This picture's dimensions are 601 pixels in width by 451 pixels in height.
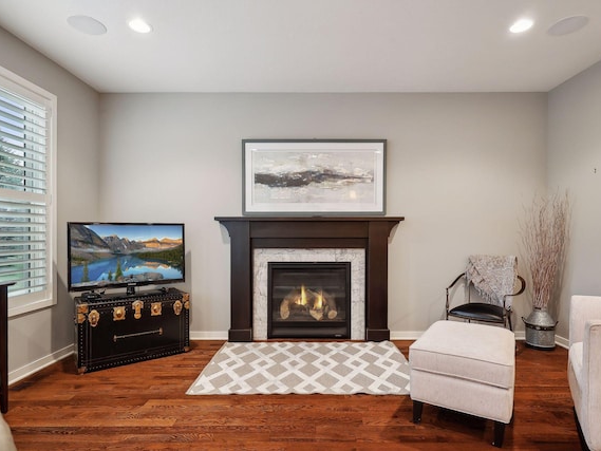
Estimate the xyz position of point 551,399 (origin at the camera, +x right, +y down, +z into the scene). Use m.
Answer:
(1.75, 1.21, 2.13)

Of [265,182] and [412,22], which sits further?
[265,182]

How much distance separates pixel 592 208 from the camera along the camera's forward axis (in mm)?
2793

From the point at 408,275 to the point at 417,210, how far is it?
2.31 ft

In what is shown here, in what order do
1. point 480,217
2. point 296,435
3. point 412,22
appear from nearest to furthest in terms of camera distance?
point 296,435 → point 412,22 → point 480,217

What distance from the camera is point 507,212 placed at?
10.8 ft

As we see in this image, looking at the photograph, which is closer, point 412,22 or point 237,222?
point 412,22

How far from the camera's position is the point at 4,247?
2502mm

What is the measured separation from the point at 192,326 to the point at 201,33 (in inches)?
109

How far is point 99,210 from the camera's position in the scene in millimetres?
3453

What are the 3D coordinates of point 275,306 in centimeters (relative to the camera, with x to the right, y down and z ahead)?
(-27, 88, 344)

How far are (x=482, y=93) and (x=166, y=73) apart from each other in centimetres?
322

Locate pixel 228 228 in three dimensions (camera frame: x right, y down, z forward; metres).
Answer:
(-0.74, 0.03, 3.29)

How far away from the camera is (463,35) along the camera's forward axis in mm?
2315

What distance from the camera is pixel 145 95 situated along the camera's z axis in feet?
11.3

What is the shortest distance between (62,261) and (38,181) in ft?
2.44

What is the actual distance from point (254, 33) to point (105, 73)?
64.6 inches

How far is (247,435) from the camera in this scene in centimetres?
184

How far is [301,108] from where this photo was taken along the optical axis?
338cm

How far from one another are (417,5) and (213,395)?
9.79ft

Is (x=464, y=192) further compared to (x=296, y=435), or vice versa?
(x=464, y=192)

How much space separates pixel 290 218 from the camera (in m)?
3.23

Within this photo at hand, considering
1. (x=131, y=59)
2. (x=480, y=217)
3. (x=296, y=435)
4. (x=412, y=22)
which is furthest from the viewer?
(x=480, y=217)
